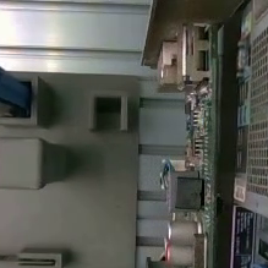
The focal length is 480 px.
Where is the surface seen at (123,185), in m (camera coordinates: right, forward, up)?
(-0.009, 0.410, -0.044)

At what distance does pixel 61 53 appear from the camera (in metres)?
0.42

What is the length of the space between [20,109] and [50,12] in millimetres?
100

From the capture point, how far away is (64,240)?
407 millimetres

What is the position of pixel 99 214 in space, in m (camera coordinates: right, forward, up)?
(-0.029, 0.409, -0.069)

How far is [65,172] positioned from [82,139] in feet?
0.10

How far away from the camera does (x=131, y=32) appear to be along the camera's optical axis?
41.9 centimetres

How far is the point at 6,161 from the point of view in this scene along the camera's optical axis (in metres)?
0.27

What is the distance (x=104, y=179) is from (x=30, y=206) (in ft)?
0.22

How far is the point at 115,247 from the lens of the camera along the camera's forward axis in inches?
16.04

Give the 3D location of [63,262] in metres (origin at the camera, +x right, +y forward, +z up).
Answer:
(-0.058, 0.389, -0.105)

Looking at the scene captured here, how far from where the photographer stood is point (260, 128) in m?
0.33

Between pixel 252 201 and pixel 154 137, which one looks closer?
pixel 252 201

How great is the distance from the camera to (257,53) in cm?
34.4

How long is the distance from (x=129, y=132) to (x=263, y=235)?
0.458 ft

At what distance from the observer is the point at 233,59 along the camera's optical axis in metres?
0.40

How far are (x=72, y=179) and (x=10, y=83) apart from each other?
0.380 feet

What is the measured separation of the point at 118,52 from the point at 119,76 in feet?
0.07

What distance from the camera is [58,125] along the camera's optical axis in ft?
1.35
